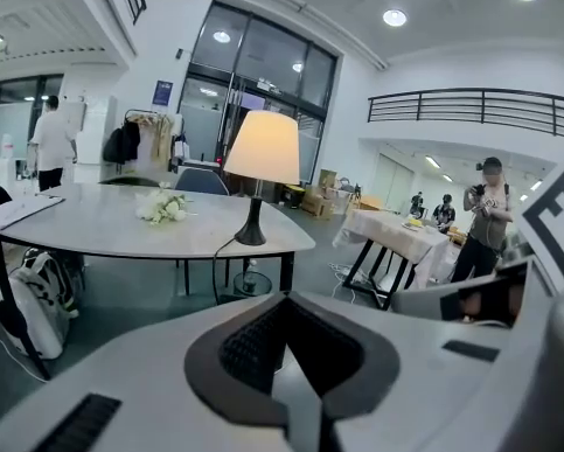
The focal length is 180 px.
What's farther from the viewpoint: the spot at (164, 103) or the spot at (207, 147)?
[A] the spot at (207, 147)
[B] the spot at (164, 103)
A
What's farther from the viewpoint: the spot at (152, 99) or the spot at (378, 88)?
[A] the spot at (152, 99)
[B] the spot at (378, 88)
B
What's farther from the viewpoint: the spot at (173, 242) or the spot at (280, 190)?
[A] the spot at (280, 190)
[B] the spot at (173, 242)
A
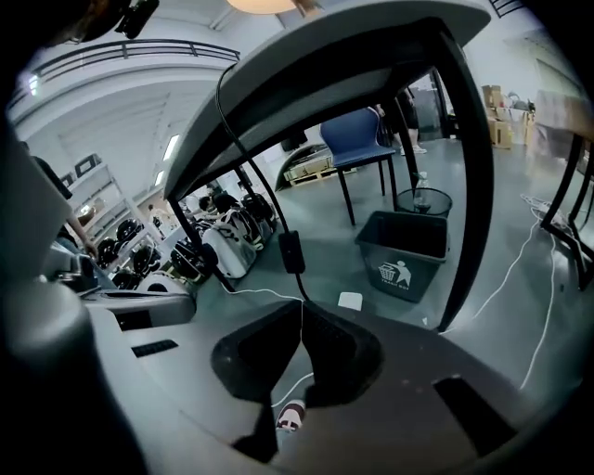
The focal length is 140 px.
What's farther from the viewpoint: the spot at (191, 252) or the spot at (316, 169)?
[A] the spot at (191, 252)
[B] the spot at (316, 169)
B
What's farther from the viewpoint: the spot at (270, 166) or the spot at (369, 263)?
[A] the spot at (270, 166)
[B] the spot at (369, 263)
A
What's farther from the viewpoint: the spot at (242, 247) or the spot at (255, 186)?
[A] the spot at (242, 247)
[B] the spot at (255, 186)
B
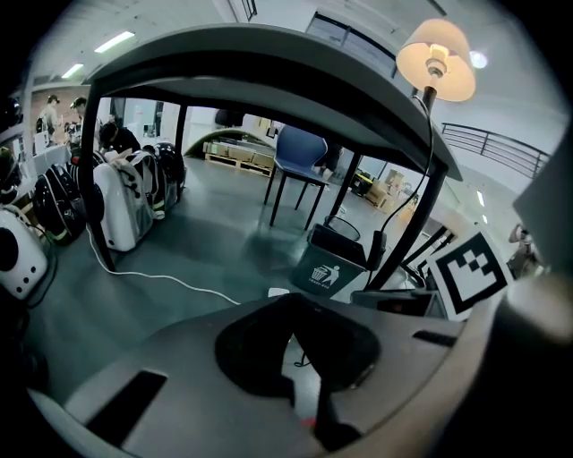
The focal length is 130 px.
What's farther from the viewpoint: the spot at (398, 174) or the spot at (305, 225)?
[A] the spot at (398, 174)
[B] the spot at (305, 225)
A
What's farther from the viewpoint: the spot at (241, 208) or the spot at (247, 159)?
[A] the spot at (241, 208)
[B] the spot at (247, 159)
B
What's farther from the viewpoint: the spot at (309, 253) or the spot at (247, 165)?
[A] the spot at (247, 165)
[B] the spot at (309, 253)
A
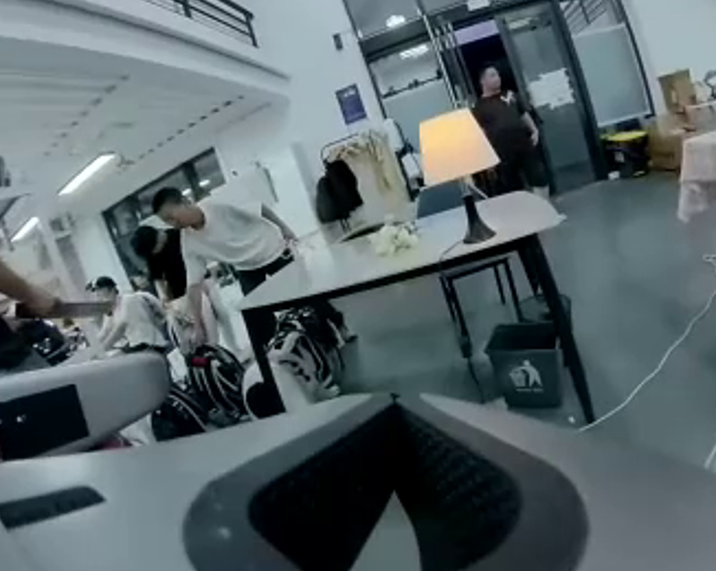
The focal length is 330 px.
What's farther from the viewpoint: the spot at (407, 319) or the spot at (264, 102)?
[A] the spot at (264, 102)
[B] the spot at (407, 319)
A
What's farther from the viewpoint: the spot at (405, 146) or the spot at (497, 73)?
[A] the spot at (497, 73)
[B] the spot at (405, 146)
B
